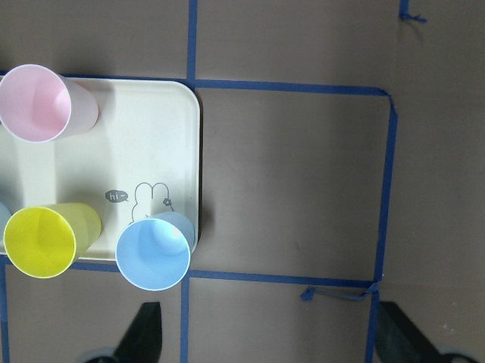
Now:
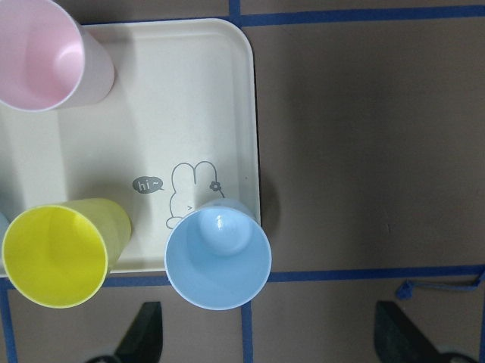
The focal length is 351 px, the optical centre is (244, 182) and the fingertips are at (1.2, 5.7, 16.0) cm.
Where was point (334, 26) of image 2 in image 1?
[263, 93]
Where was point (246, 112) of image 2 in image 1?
[193, 150]
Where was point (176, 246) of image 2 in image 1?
[128, 243]
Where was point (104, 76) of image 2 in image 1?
[90, 114]
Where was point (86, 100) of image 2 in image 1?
[75, 131]
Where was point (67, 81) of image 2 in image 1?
[62, 117]
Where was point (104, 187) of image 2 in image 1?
[84, 195]
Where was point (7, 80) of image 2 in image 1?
[18, 117]
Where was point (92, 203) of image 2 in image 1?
[72, 207]
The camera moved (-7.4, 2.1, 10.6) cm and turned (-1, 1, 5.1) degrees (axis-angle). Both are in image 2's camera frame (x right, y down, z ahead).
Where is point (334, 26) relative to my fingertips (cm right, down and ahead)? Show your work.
Same point in image 1: (263, 93)
Lens distortion: small
Corrected for the turn = (263, 93) rotated by (1, -1, -5.1) degrees = (249, 85)
Shift in x = 249 − 334 = -85 px
Pixels from centre = 249 − 244 = 5 px
Depth = (focal length × move right − pixels from centre × move ahead) / shift = (351 × (-7.4) − 5 × 10.6) / (-85) = (-2597.4 − 53) / (-85) = -2650.4 / (-85) = 31.2 cm
Right of the camera = (x − centre x) × depth / focal length = (334 − 244) × 31.2 / 351 = 8.0 cm
Down from the camera = (y − centre y) × depth / focal length = (26 − 182) × 31.2 / 351 = -13.9 cm
Offset = (right, down, depth) − fingertips = (8.0, -13.9, 31.2) − (1.2, 5.7, 16.0) = (6.8, -19.6, 15.2) cm
If I closed now, would that point be between the fingertips? no
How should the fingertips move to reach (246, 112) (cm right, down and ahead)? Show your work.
Same point in image 1: (193, 150)
Lens distortion: small
Corrected for the turn = (193, 150) rotated by (1, -1, -5.1) degrees = (184, 149)
Shift in x = 184 − 246 = -62 px
Pixels from centre = 184 − 244 = -60 px
Depth = (focal length × move right − pixels from centre × move ahead) / shift = (351 × (-7.4) − (-60) × 10.6) / (-62) = (-2597.4 − (-636)) / (-62) = -1961.4 / (-62) = 31.6 cm
Right of the camera = (x − centre x) × depth / focal length = (246 − 244) × 31.6 / 351 = 0.2 cm
Down from the camera = (y − centre y) × depth / focal length = (112 − 182) × 31.6 / 351 = -6.3 cm
Offset = (right, down, depth) − fingertips = (0.2, -6.3, 31.6) − (1.2, 5.7, 16.0) = (-1.0, -12.0, 15.6) cm
If I closed now, would that point be between the fingertips? no
